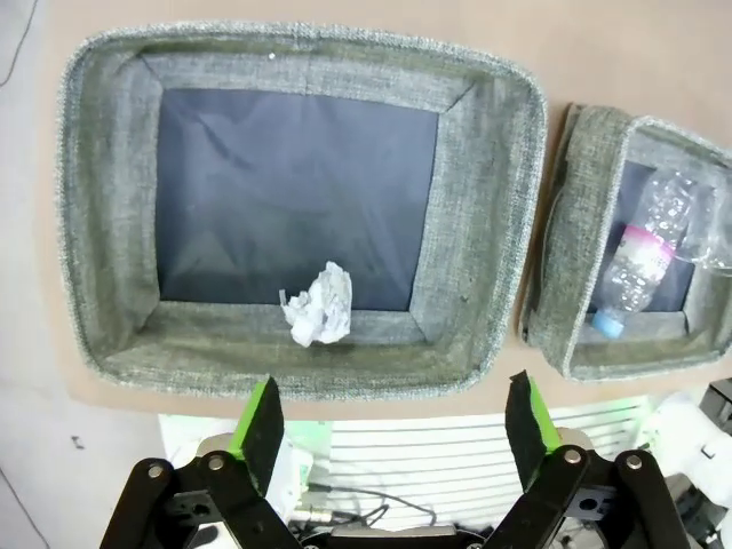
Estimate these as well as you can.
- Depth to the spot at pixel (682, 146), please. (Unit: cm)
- 29.7 cm
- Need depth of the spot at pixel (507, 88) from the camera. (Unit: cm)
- 23.5 cm
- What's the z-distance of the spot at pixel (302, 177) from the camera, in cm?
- 28.9 cm
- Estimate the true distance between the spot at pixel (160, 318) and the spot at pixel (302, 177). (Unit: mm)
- 158 mm
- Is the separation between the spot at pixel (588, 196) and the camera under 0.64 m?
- yes
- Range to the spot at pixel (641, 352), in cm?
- 36.3 cm
